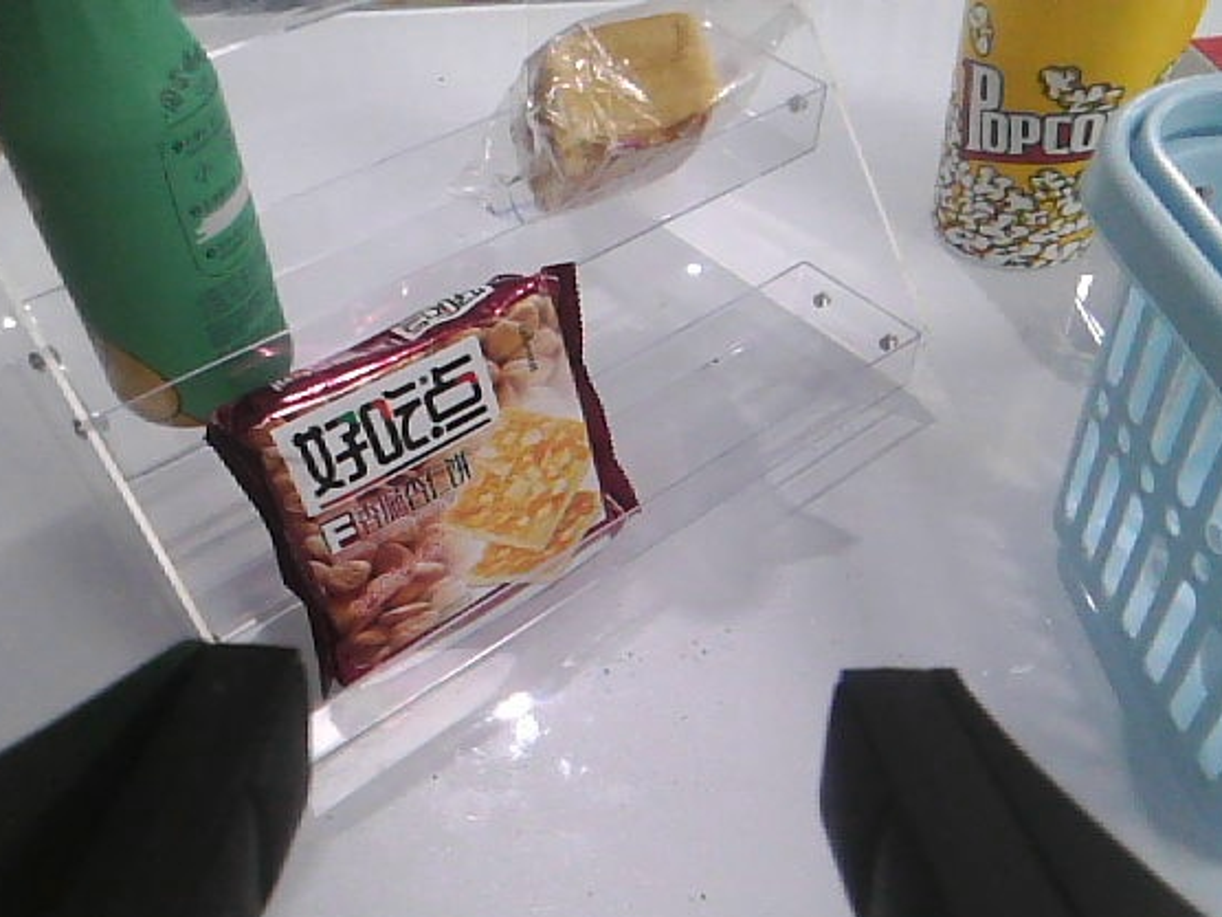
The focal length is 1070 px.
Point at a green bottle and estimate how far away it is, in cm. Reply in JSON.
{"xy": [110, 122], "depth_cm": 30.2}
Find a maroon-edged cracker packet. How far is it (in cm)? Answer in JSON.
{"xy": [429, 473], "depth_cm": 38.3}
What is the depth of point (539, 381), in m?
0.40
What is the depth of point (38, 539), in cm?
48.1
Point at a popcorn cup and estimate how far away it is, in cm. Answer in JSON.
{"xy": [1045, 71], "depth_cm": 50.3}
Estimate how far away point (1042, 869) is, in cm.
8.0
